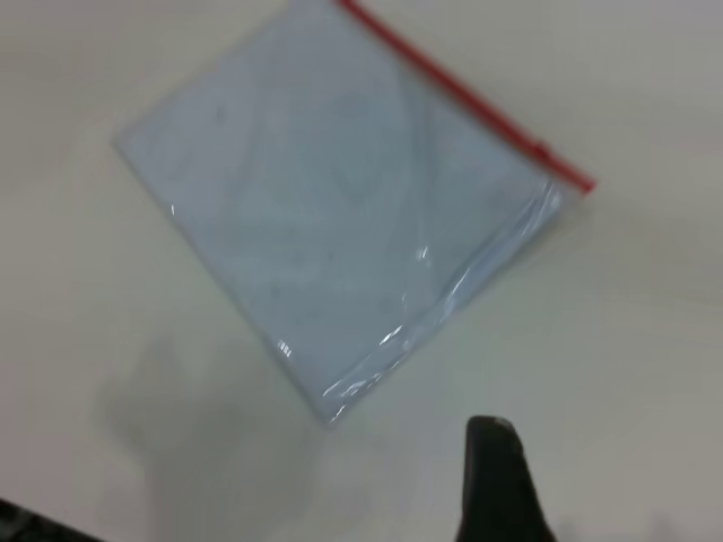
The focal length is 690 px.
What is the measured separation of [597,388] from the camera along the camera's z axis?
15.95 inches

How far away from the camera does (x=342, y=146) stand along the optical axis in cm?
51.4

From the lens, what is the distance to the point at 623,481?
15.13 inches

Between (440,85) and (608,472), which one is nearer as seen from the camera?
(608,472)

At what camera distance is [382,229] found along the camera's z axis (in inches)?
18.92

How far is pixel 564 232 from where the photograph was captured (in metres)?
0.448

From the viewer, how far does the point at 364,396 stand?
17.30 inches

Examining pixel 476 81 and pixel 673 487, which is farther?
pixel 476 81

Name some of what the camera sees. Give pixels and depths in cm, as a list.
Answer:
- bag (339, 202): 49.7 cm

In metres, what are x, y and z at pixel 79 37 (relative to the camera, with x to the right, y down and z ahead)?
(-0.251, -0.218, 0.631)

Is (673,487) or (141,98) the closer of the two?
(673,487)

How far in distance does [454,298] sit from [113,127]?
1.079 ft

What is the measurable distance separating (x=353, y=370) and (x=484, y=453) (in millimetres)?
342

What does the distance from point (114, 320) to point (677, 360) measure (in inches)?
15.09

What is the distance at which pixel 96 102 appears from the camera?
0.596 meters

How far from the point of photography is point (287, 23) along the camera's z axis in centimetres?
57.1

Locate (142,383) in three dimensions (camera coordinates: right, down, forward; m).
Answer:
(-0.151, 0.076, 0.491)

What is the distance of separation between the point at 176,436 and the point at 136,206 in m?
0.189
